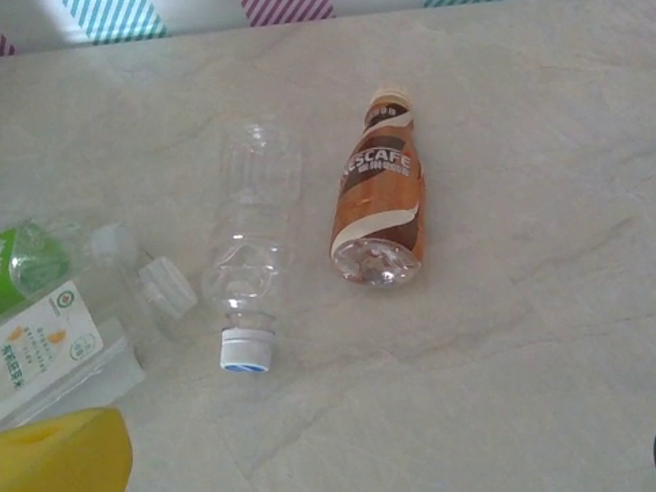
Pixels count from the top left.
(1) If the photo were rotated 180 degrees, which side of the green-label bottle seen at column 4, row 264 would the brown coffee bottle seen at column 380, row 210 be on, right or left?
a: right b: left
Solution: b
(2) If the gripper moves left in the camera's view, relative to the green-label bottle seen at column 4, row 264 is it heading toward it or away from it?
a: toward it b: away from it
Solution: a
